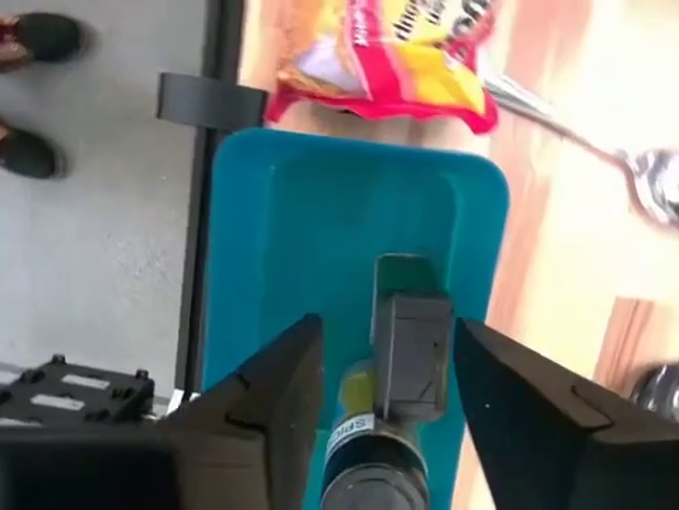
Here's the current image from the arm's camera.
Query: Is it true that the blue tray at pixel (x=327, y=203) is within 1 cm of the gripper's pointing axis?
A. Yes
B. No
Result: B
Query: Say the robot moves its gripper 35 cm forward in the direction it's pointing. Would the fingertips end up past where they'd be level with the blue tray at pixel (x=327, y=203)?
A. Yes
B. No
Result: A
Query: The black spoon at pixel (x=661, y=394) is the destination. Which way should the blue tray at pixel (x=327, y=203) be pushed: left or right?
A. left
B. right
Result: B
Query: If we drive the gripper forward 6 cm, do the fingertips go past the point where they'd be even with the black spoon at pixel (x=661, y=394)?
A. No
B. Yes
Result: A
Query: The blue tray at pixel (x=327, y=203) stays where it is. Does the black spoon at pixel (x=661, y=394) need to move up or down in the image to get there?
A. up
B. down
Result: A
